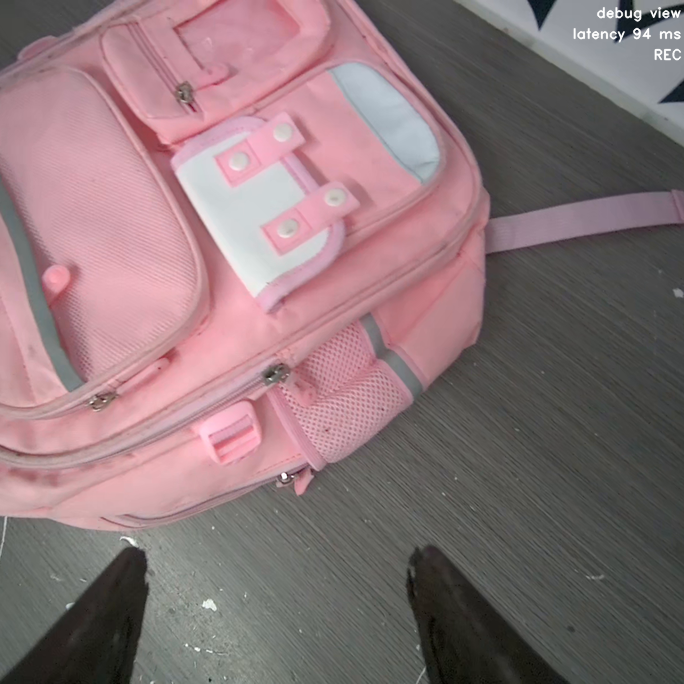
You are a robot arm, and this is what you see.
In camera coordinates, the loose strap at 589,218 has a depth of 12.0in.
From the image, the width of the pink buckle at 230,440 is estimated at 1.2in.
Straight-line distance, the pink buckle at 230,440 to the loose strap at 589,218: 12.7in.
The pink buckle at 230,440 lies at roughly 8.6in from the camera.
